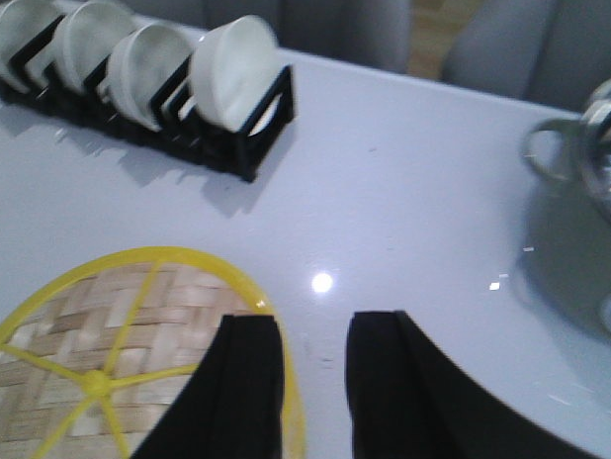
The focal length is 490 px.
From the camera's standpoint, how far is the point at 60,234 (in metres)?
0.551

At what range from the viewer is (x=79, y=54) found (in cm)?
57.0

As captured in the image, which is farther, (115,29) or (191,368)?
(115,29)

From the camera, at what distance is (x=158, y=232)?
21.48 inches

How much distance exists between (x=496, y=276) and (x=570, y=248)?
9.8 cm

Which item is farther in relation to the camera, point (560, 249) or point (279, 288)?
point (279, 288)

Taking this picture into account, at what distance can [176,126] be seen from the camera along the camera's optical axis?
0.575 m

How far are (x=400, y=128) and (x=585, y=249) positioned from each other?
0.925ft

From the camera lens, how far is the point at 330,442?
416mm

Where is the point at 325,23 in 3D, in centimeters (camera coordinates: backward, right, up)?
(-75.3, 3.2, 32.1)

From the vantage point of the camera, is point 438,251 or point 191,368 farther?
point 438,251

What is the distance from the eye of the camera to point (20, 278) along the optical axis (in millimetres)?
524

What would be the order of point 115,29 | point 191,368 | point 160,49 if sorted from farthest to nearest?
point 115,29
point 160,49
point 191,368

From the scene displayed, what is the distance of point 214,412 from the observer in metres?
0.080

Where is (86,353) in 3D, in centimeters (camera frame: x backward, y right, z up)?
(-31.0, -13.7, -7.8)

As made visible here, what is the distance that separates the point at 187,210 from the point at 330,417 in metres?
0.277

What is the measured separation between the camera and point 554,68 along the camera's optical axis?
0.687 m

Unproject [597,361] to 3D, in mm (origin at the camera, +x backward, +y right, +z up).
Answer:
(-442, 261, -118)

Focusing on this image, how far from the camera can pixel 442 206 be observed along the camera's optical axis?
1.780 ft

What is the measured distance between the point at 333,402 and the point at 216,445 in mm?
383

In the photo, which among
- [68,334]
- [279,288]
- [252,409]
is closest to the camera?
[252,409]

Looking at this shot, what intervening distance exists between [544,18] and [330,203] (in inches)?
15.63

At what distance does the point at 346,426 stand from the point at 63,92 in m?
0.521
